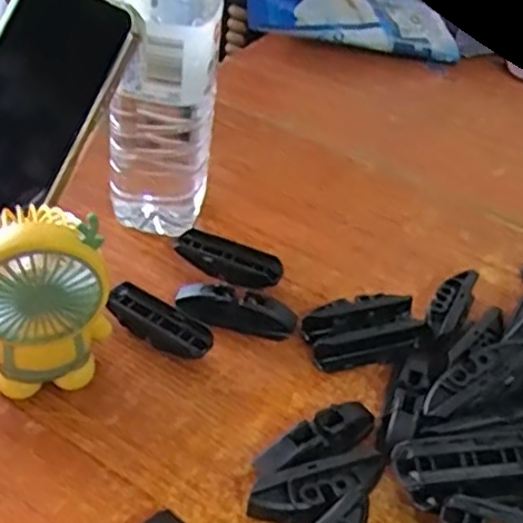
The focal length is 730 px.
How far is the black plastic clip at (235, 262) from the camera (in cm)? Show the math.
Edge pixels: (174, 243), (281, 280)
Real span ≈ 7.3 cm
Span in the image = √((281 - 174)² + (280 - 243)²) = 113 px
Distance = focal length × real span / span in the image = 730 × 7.3 / 113 = 47.2 cm
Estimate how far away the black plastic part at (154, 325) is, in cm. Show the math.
Edge pixels: (109, 292), (207, 352)
Real span ≈ 6.7 cm
Span in the image = √((207 - 109)² + (352 - 292)²) = 115 px
Distance = focal length × real span / span in the image = 730 × 6.7 / 115 = 42.5 cm
